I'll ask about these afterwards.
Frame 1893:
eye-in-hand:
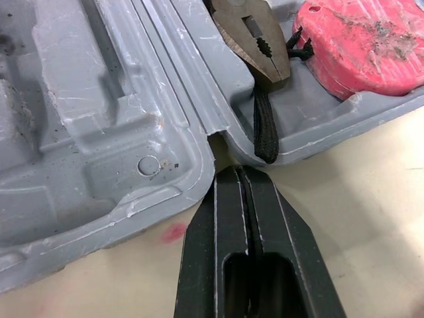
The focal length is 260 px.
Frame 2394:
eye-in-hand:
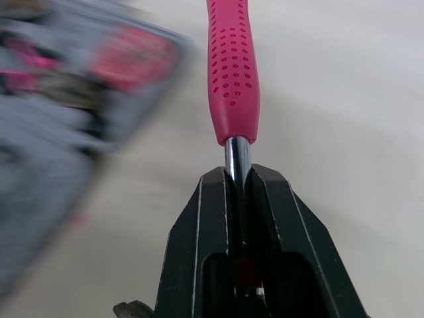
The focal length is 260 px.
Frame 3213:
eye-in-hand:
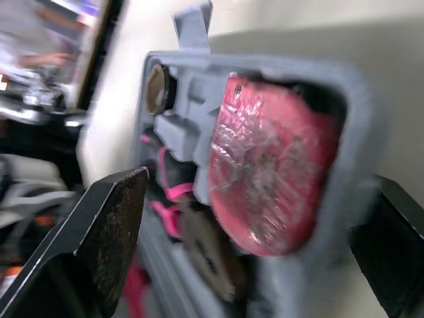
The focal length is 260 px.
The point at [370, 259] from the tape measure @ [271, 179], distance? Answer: 4cm
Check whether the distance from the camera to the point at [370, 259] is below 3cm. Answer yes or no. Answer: No
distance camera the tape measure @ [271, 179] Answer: 8cm
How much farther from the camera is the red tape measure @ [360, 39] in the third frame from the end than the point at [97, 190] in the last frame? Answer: 4cm
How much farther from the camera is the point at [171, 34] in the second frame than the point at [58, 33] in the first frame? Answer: 12cm
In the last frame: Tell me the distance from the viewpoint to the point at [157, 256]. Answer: 17cm
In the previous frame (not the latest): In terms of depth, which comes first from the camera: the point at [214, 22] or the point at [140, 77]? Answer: The point at [214, 22]
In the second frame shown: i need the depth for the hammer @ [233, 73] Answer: 11cm
